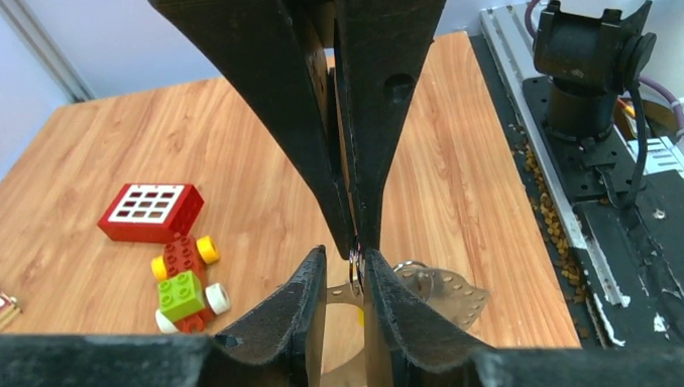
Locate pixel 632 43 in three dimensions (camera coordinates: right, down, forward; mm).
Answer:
(237, -123, 353)

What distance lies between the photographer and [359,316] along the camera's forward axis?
0.375m

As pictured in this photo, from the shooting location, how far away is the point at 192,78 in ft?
2.620

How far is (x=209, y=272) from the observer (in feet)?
1.457

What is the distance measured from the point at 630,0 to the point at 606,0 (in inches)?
0.64

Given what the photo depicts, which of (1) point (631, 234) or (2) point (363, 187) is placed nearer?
(2) point (363, 187)

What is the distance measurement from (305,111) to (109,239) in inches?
19.08

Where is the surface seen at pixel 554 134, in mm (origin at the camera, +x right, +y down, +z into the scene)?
(225, -62, 459)

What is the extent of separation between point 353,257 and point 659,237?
33.6 centimetres

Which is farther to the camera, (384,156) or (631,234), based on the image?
(631,234)

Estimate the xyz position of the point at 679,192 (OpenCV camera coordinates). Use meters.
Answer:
(0.306, 0.000, 0.386)

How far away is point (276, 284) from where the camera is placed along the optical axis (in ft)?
1.370

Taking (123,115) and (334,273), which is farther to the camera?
(123,115)

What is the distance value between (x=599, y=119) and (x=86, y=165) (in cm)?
65.3

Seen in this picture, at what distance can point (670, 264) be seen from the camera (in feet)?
1.127

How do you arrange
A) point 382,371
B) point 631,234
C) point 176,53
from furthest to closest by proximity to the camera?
1. point 176,53
2. point 631,234
3. point 382,371

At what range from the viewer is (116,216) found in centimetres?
48.4

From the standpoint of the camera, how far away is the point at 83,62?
78.0 centimetres

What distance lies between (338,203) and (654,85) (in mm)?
501

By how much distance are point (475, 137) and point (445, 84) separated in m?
0.116

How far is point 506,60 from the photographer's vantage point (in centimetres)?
58.7

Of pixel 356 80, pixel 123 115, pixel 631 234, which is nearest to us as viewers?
pixel 356 80

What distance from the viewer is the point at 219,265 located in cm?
44.8
